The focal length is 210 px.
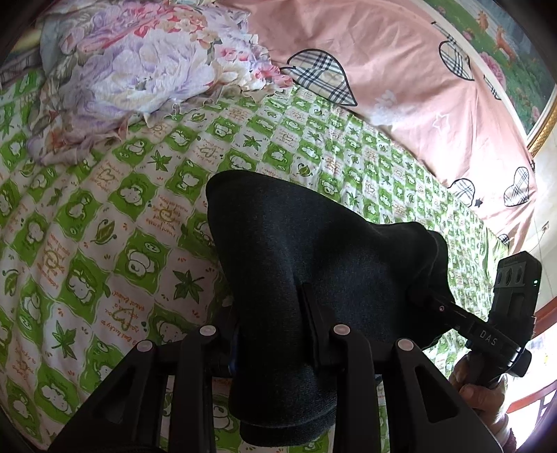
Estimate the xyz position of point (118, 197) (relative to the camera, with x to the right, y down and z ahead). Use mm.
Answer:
(-140, -33, 154)

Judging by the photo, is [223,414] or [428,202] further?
[428,202]

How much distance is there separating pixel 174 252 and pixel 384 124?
481 millimetres

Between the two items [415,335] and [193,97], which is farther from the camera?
[193,97]

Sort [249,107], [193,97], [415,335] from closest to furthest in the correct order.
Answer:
[415,335] < [193,97] < [249,107]

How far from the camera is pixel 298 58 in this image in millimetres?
346

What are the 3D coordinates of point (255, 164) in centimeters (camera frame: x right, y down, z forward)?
(-2.2, -8.2, 24.3)

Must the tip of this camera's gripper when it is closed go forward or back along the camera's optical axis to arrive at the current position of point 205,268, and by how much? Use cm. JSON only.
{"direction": "forward", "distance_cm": 3.5}

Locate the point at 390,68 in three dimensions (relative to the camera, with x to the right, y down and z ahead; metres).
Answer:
(0.255, -0.362, 0.311)

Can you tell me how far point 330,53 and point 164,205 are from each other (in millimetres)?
436

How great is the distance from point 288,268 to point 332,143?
0.298m

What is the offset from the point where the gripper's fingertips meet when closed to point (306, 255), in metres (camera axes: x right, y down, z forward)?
(0.020, -0.021, 0.001)

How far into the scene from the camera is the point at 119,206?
0.152 metres

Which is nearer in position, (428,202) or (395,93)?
(395,93)

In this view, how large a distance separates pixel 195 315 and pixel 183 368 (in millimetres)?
91

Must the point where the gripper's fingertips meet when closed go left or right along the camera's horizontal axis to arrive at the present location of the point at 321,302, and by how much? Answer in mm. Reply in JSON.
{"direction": "right", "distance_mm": 29}

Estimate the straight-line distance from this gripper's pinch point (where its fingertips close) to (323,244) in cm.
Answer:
4.5

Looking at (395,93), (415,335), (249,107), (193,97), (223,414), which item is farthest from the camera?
(395,93)

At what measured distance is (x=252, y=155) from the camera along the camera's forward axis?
0.248 metres

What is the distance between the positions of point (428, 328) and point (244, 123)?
0.325m

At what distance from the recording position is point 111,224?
0.462 feet

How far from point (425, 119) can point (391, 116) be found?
97 mm

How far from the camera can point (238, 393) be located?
80mm

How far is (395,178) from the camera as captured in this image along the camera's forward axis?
37.6 cm

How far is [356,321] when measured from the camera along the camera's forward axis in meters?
0.129

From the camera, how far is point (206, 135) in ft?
0.767

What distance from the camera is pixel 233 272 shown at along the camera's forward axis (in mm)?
107
